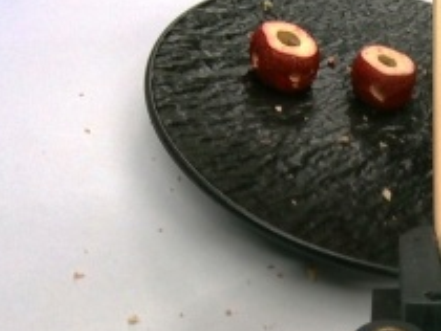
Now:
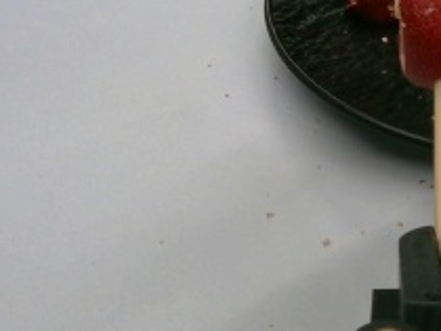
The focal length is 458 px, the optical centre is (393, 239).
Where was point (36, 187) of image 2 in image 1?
out of view
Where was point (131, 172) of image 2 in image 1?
out of view
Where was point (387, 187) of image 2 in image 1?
[230, 266]
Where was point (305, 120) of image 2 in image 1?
[166, 175]
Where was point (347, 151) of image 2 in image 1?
[200, 218]
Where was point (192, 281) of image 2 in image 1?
out of view
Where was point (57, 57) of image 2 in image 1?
out of view
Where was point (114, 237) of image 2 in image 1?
out of view
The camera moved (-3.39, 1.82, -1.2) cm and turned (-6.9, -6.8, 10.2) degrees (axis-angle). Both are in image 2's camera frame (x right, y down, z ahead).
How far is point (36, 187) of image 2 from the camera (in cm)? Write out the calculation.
Match in image 1: out of view, so can't triangulate
Estimated depth ≈ 16.7 cm
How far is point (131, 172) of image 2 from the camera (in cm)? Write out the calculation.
Match in image 1: out of view, so can't triangulate
Estimated depth ≈ 17.2 cm
